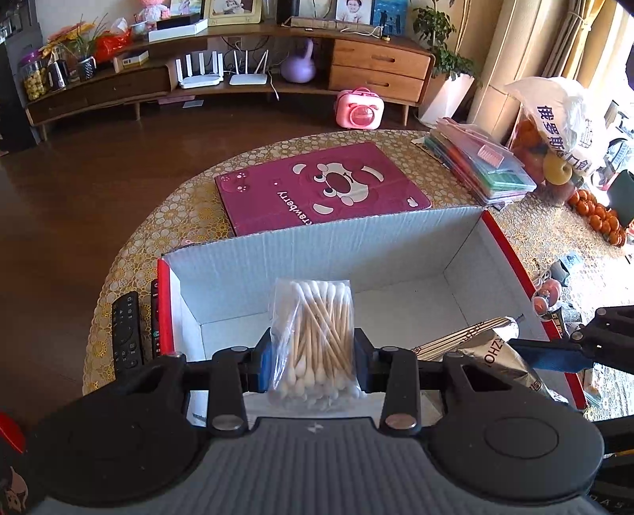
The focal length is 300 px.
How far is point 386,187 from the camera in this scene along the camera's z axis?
386 millimetres

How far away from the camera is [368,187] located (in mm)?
383

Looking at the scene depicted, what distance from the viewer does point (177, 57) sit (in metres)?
1.38

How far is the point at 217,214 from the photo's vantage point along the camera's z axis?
35.1 centimetres

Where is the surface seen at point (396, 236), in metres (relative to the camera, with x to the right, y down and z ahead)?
(0.069, -0.022, 0.243)

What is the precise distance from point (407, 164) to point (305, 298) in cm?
41.8

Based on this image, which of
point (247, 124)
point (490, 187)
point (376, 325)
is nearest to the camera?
point (376, 325)

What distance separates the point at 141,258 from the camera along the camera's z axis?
0.30 m

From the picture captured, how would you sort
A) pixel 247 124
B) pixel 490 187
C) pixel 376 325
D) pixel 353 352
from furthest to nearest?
1. pixel 247 124
2. pixel 490 187
3. pixel 376 325
4. pixel 353 352

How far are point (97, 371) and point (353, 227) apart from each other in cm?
27.9

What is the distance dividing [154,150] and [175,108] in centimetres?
49.8

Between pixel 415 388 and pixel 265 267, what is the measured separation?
0.569ft

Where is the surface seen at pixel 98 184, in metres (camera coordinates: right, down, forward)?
(-1.042, -0.379, 1.104)

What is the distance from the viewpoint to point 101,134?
136.0 centimetres

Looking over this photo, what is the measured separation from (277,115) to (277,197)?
1.44m

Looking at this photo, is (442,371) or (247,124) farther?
(247,124)

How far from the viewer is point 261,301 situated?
10.32 inches

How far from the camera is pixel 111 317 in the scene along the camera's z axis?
248 millimetres

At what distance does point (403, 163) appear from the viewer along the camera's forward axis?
1.545 ft

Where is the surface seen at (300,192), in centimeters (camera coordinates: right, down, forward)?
(-1.9, -9.0, 36.8)

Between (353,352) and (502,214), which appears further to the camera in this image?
(502,214)

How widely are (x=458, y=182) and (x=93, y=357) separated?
584 millimetres

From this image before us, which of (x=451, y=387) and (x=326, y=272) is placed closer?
(x=451, y=387)
